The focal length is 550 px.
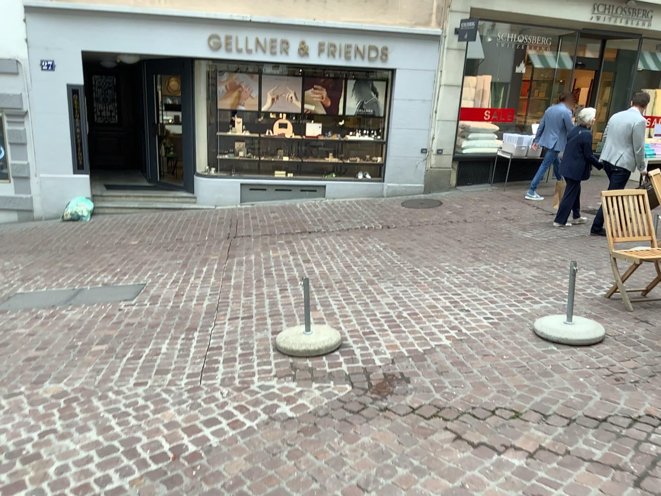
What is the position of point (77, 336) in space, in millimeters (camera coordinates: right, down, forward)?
(-1896, 670, 4223)

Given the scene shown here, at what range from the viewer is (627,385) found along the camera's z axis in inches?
122

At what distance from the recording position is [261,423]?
112 inches

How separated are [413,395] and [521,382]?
65cm

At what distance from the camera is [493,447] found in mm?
2559

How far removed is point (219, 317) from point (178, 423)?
162cm

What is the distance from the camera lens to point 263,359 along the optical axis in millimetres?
3619

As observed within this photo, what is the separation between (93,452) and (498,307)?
10.2ft

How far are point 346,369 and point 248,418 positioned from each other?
767mm

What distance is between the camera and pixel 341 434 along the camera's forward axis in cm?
270

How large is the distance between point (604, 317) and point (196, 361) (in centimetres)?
300

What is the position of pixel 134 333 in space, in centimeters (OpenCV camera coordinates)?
(-146, 65, 422)

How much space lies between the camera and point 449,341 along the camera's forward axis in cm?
379

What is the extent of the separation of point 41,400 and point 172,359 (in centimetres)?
81

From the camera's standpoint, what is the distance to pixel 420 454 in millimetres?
2510

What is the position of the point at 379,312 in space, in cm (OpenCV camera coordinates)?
(43, 51, 437)

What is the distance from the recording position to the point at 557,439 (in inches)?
103

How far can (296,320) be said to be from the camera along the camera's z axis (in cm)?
427
